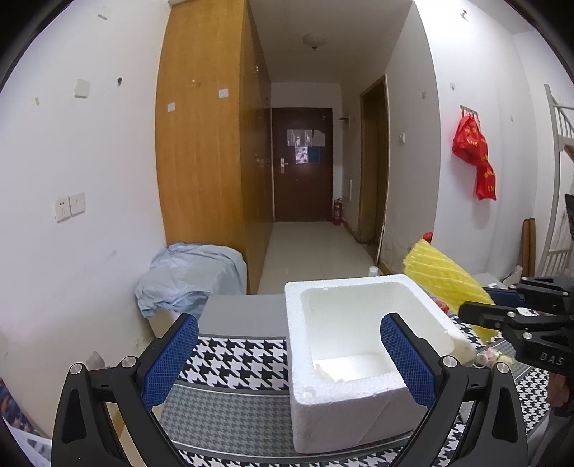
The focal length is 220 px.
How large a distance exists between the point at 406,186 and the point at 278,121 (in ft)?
8.59

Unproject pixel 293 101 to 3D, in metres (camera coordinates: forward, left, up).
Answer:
(3.146, -0.077, 2.513)

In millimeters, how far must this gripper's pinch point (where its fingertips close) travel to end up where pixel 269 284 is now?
1905

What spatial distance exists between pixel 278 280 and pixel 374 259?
1.13m

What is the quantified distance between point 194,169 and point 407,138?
5.321 feet

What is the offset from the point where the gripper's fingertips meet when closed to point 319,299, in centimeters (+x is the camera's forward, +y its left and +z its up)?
(14.9, -4.0, -3.0)

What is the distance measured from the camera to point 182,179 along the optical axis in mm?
1243

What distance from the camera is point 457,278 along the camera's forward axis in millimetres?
135

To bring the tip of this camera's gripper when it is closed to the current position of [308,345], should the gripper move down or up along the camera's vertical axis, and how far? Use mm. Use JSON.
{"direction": "down", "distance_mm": 49}

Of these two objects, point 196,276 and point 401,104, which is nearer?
point 196,276

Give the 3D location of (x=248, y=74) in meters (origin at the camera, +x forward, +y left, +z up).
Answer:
(1.236, 0.299, 1.298)

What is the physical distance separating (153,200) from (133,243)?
0.34 meters

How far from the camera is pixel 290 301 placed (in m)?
0.24

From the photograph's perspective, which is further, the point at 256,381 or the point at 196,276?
the point at 196,276

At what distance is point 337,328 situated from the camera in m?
0.30

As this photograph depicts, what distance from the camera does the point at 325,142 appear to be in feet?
11.22

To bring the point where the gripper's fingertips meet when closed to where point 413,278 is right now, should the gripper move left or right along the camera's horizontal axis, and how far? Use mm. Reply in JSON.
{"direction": "right", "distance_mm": 94}

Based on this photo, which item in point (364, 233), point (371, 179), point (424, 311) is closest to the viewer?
point (424, 311)

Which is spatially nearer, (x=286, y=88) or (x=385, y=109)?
(x=385, y=109)

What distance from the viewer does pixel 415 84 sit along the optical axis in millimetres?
1105

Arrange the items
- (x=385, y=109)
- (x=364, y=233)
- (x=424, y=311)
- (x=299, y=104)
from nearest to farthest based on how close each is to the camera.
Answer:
(x=424, y=311) < (x=385, y=109) < (x=364, y=233) < (x=299, y=104)

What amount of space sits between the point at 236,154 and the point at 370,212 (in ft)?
6.83

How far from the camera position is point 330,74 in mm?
2621

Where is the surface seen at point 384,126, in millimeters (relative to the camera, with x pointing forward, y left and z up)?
(1861, -986, 1262)

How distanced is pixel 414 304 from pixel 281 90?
3980mm

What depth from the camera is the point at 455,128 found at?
98.8cm

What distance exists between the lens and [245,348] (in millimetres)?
377
